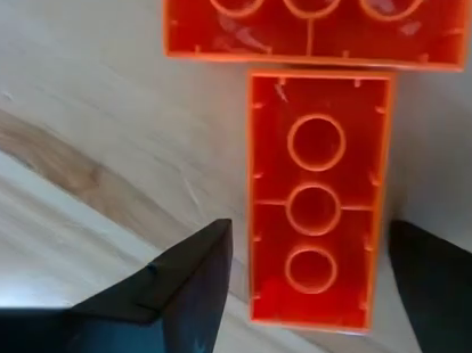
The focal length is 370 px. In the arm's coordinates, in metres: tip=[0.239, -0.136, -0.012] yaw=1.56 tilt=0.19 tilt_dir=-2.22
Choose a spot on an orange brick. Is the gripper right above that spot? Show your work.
Orange brick: at (318, 198)
Going straight down, the gripper lands at: (318, 238)
Gap right in the image ≈ 0.001 m
Gap up in the image ≈ 0.016 m
Image right, in the arm's axes = (cos(yaw), sin(yaw)) = (cos(1.56), sin(1.56)) = (0.011, 1.000)
Image up, in the arm's axes = (-sin(yaw), cos(yaw)) = (-1.000, 0.011)
Move = gap right · image right + gap up · image up = 0.001 · (0.011, 1.000) + 0.016 · (-1.000, 0.011) = (-0.016, 0.001) m
Target = tip + move = (0.239, -0.136) + (-0.016, 0.001) = (0.223, -0.135) m
Distance to move = √((-0.016)² + 0.001²) = 0.016 m
Lined up (within 0.02 m)? 0.016 < 0.02, so yes
